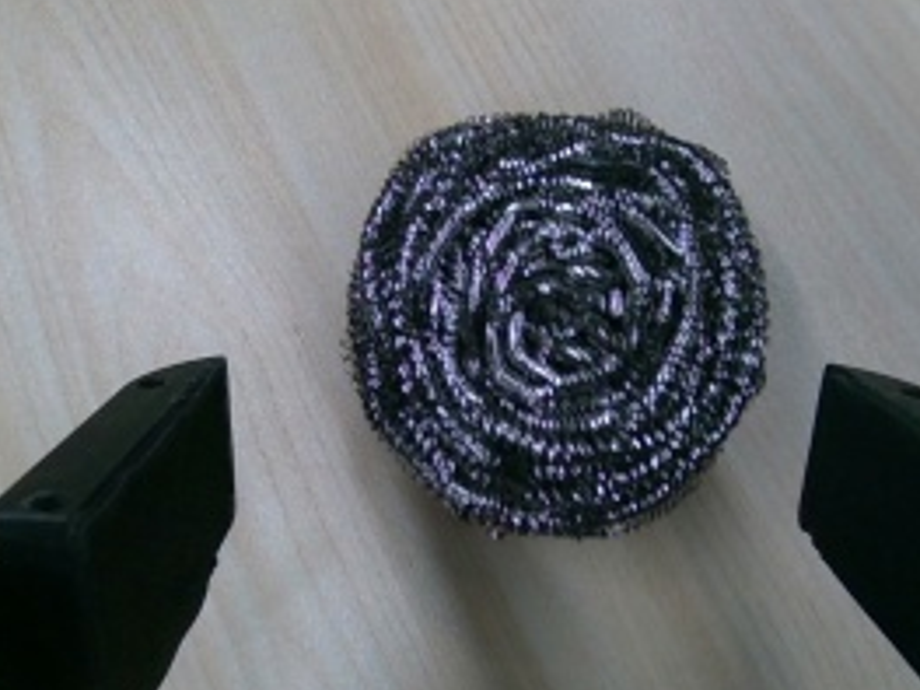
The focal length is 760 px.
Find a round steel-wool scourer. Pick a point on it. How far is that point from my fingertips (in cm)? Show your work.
Where the fingertips would meet: pixel (503, 387), depth ~ 11.2 cm
Round steel-wool scourer: pixel (561, 306), depth ~ 9.4 cm
Ahead = object depth - fingertip depth = 9.4 - 11.2 = -1.8 cm
Right of the fingertips ~ 0.6 cm
Down from the fingertips ~ -1.1 cm
Total distance = sqrt(ahead**2 + right**2 + down**2) = sqrt((-1.8)**2 + 0.6**2 + (-1.1)**2) = 2.2 cm
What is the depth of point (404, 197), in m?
0.101
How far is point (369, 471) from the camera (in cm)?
13.5
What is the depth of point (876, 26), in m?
0.130
